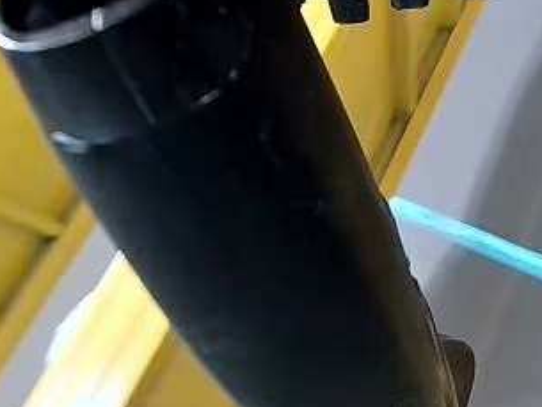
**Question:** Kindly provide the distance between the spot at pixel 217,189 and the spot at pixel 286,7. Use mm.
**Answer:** ~20 mm

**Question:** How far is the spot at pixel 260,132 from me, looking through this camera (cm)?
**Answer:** ~5.5 cm

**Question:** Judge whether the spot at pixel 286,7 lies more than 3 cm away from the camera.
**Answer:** yes

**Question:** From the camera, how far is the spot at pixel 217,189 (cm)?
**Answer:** ~5.8 cm

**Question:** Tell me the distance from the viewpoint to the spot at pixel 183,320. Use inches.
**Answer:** ~2.8 in

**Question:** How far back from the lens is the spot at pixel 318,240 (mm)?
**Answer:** ~64 mm

